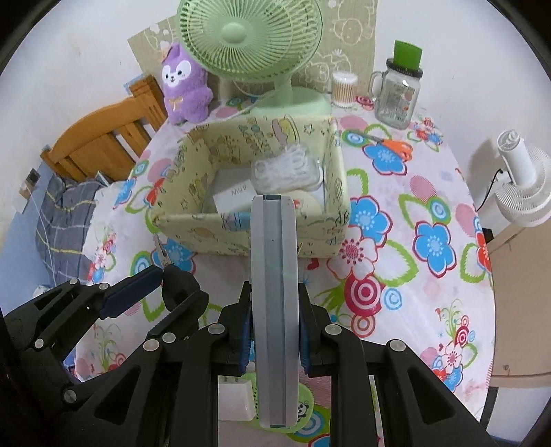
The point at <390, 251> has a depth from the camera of 24.2 centimeters.
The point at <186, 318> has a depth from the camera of 10.7 centimeters.
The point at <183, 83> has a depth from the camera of 34.6 centimeters.
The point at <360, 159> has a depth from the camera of 31.5 centimeters.
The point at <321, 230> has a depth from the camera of 18.3 centimeters.
